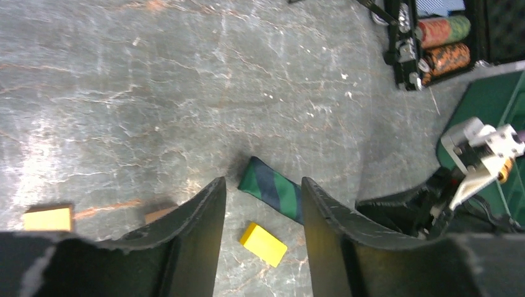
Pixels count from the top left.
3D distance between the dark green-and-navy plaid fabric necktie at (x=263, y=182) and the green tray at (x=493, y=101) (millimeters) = 461
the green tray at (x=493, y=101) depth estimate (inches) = 18.2
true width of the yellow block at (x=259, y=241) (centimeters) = 2.5
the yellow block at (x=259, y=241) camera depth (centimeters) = 27.5
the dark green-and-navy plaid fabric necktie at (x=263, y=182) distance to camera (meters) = 0.258
